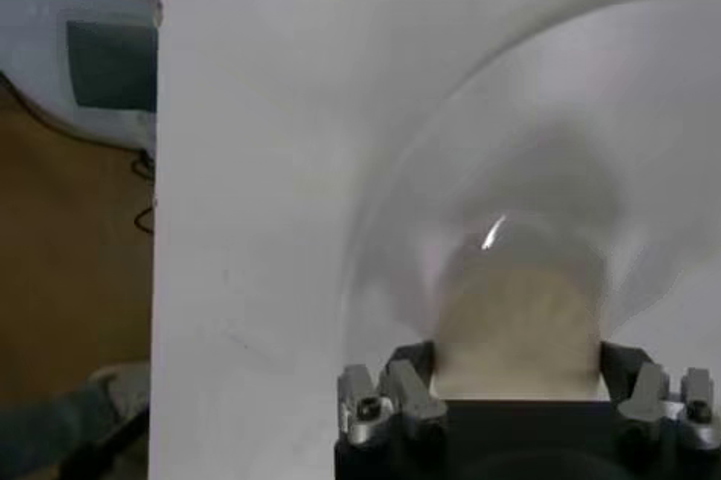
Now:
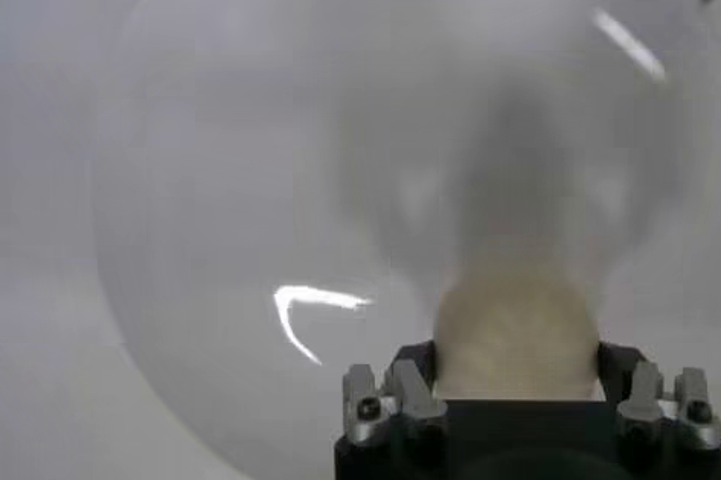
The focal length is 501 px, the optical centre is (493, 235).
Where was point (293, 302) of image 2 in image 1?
hidden
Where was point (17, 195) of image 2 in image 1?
[264, 293]
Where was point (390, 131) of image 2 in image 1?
[635, 263]
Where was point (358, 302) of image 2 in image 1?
hidden
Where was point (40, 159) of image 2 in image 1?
[289, 260]
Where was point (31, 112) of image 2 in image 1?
[288, 215]
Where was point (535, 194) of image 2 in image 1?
out of view
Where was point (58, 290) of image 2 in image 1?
[287, 388]
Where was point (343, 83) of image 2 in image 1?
[595, 211]
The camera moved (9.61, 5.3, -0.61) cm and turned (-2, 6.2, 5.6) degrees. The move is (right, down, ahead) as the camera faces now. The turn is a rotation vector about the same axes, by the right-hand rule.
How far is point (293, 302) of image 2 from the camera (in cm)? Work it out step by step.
Match in image 1: hidden, so can't triangulate
Depth ≈ 26.1 cm
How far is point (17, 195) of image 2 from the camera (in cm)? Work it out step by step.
Match in image 1: (264, 293)
Lens distortion: small
Without the rotation = (264, 293) rotated by (2, -6.2, -5.6) degrees = (202, 304)
Disparity in x = 202 - 17 = 185 px
Pixels from centre = 202 - 493 = -291 px
Depth = (focal length · move right - pixels from centre · move ahead) / disparity = (501 · 9.61 - (-291) · (-0.61)) / 185 = (4814.61 - 177.51) / 185 = 4637.1 / 185 = 25.1 cm
